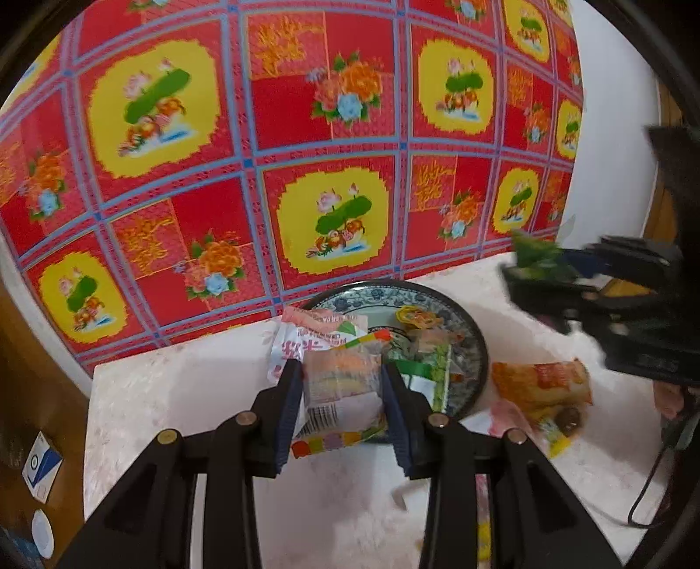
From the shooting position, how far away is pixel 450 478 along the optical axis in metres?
0.051

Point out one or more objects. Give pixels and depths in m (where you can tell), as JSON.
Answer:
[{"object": "orange-and-yellow snack bag", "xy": [540, 380], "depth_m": 0.165}, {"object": "green pouch", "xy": [535, 255], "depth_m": 0.128}, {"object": "white-and-red packet", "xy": [301, 339], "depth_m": 0.184}, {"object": "clear-wrapped snack packet", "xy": [344, 384]}, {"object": "pale marbled tabletop", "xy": [174, 394], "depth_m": 0.199}, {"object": "blue-and-white patterned plate", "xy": [474, 351], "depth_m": 0.205}]

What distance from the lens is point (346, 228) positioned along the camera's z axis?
0.869ft

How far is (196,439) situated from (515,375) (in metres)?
0.222

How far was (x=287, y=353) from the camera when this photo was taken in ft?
0.584

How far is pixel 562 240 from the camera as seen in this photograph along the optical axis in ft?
1.507

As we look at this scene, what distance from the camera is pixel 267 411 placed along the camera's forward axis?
8.2cm

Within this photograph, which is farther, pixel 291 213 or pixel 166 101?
pixel 291 213

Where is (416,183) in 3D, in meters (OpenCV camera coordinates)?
(0.083, -0.123, 0.260)

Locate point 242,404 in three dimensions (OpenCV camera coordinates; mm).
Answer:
(-78, 86, 194)

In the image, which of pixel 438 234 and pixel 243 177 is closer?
pixel 243 177

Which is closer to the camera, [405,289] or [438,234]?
[405,289]

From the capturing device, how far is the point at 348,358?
0.375ft

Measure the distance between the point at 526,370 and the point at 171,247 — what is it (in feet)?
1.073

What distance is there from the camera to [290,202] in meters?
0.229

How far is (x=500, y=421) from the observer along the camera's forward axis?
139 mm

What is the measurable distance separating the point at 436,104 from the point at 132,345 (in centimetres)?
42.5

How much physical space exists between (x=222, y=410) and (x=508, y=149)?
0.437 m
